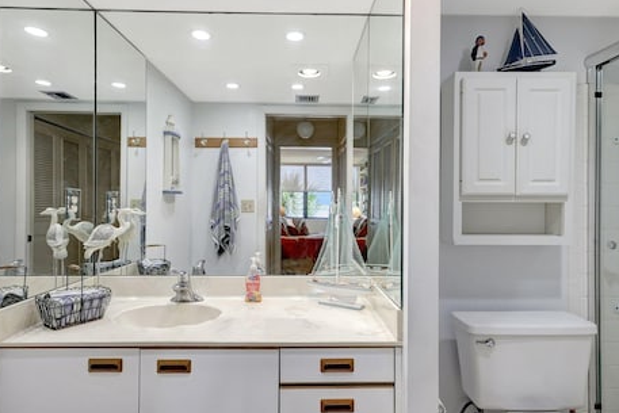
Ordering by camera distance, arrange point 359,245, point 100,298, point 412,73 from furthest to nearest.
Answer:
point 359,245
point 100,298
point 412,73

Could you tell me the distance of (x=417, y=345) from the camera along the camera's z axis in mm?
1280

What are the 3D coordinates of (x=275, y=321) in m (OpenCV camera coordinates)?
(-0.14, 0.48, 1.55)

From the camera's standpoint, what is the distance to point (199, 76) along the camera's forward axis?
1.97 m

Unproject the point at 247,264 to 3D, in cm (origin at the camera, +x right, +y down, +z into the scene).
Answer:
(-33, 31, 198)

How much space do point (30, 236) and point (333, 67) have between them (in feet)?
5.22

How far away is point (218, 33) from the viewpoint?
1.89m

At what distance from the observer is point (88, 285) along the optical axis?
180 centimetres

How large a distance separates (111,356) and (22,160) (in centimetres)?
84

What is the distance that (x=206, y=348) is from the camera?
1338mm

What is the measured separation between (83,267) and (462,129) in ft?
6.32

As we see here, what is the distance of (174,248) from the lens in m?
1.96

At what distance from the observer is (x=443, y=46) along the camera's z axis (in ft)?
6.70

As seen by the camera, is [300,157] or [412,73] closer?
[412,73]

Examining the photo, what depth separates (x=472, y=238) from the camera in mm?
1860

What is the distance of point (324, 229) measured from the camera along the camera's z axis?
2.00m

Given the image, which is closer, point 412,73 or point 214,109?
point 412,73

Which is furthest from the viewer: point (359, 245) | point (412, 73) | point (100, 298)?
point (359, 245)

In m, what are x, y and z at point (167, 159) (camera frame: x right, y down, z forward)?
(-0.75, -0.25, 1.98)

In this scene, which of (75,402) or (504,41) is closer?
(75,402)

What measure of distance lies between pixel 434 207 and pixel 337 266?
79cm

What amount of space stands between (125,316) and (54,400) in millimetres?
424

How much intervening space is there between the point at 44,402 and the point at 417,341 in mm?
1319
